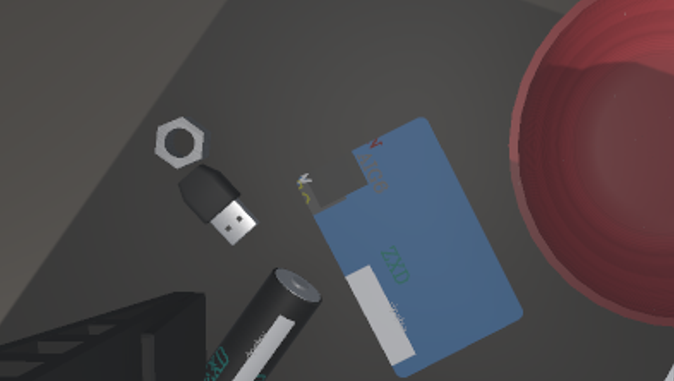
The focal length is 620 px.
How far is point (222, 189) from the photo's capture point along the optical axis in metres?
0.23

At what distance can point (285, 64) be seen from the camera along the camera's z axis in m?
0.23

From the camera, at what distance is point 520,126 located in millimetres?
199

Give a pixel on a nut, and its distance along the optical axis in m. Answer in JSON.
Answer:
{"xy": [168, 148], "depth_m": 0.237}

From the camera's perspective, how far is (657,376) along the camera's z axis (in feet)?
0.75

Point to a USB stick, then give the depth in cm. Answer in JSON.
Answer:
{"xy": [216, 203], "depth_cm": 23.3}

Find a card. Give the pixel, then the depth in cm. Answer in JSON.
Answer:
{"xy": [410, 247], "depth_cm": 23.4}

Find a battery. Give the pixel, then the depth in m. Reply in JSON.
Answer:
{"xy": [240, 366], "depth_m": 0.226}
